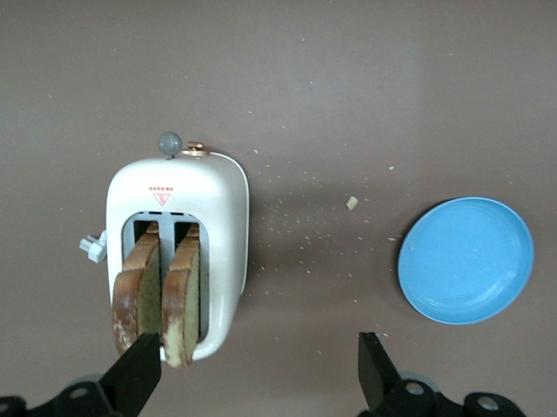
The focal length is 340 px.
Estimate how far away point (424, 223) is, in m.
0.495
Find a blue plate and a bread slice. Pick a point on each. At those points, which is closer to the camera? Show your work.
Blue plate: pixel (466, 255), depth ≈ 50.8 cm
Bread slice: pixel (180, 287), depth ≈ 28.1 cm
Comparison: 28.1 < 50.8
Answer: bread slice
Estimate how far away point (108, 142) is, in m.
0.477
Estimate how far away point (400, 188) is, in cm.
49.2
